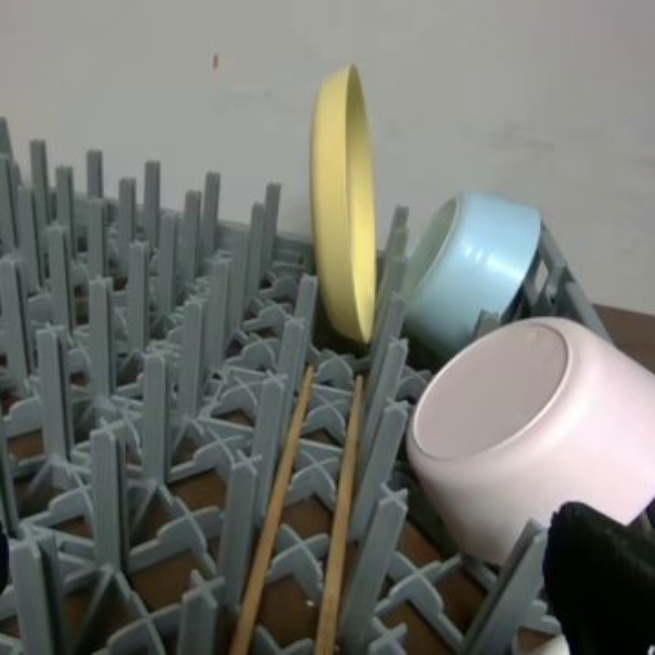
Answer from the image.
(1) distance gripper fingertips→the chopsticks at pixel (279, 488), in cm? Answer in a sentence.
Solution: The chopsticks at pixel (279, 488) lies roughly 20.9 cm from the fingertips.
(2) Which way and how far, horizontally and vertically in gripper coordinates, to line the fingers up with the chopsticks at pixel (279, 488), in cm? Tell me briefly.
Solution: Shift 0.6 cm to the right and 13.2 cm down.
